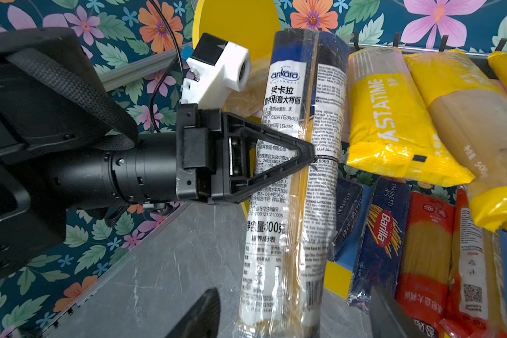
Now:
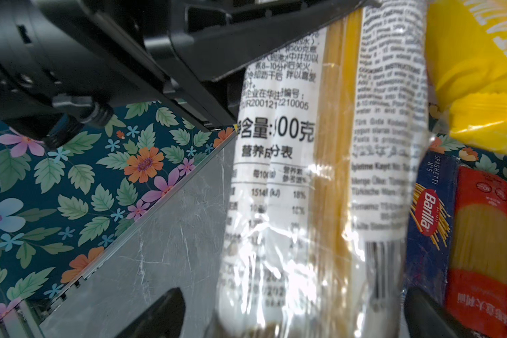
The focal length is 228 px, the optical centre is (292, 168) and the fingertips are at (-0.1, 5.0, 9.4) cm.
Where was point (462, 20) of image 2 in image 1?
[365, 97]
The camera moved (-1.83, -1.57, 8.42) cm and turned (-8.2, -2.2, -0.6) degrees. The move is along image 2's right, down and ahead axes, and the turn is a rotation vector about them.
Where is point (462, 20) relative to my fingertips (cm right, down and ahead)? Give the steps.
Same point in image 1: (365, 97)
Lens distortion: small
Corrected for the turn = (365, 97) rotated by (8.2, 2.2, 0.6) degrees = (380, 59)
Shift in x = 380 − 462 = -82 px
Pixels from centre = 380 − 292 = 88 px
Depth = (focal length × move right − pixels from centre × move ahead) ÷ shift = (228 × (-1.83) − 88 × 8.42) ÷ (-82) = (-417.24 − 740.96) ÷ (-82) = -1158.2 ÷ (-82) = 14.1 cm
Right of the camera ≈ 10.5 cm
Down from the camera ≈ -8.6 cm
Offset = (right, down, depth) − fingertips = (10.5, -8.6, 14.1) − (-0.1, 5.0, 9.4) = (10.6, -13.6, 4.7) cm
Would closing now pinch that exact spot? no
